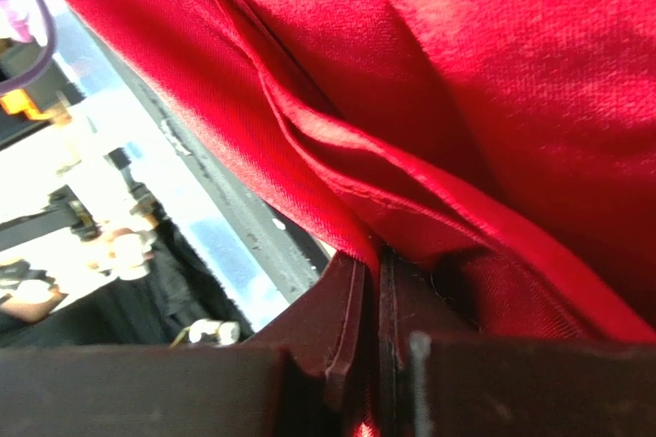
How far must the arm move sideways so the gripper is aligned with the red cloth at (522, 85), in meters? Answer: right by 0.024 metres
